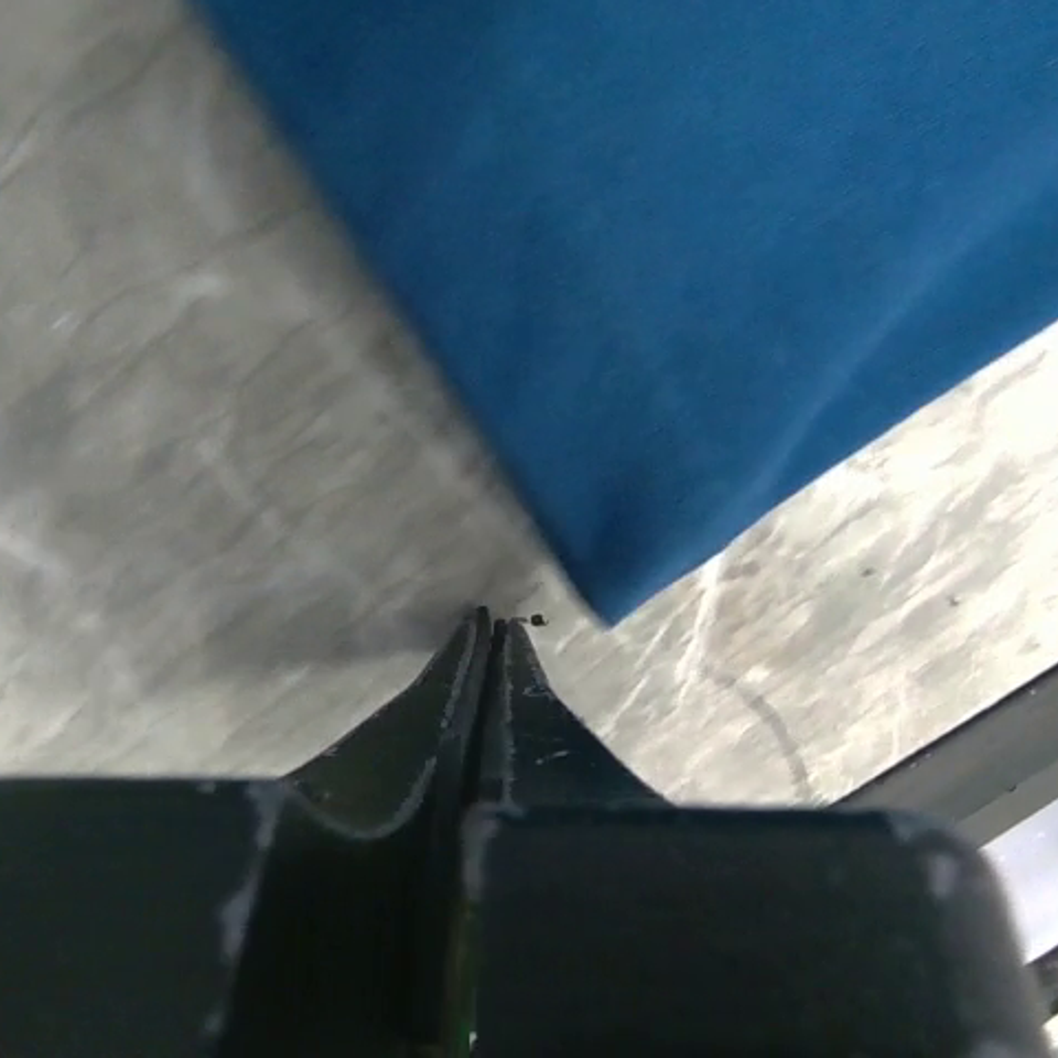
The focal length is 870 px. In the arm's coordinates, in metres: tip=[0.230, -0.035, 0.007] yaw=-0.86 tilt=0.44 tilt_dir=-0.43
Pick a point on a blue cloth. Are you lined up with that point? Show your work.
Blue cloth: at (691, 241)
Spot straight below the gripper: (487, 624)
Gap right in the image: about 0.028 m
Gap up in the image: about 0.067 m
Image right, in the arm's axes = (cos(yaw), sin(yaw)) = (cos(-0.86), sin(-0.86)) = (0.652, -0.758)
Image up, in the arm's axes = (-sin(yaw), cos(yaw)) = (0.758, 0.652)
Move = gap right * image right + gap up * image up = 0.028 * (0.652, -0.758) + 0.067 * (0.758, 0.652) = (0.069, 0.022) m
Target = tip + move = (0.230, -0.035) + (0.069, 0.022) = (0.299, -0.013) m
Length of the move = sqrt(0.069^2 + 0.022^2) = 0.072 m
Lined up (within 0.02 m)? 0.072 >= 0.02, so no
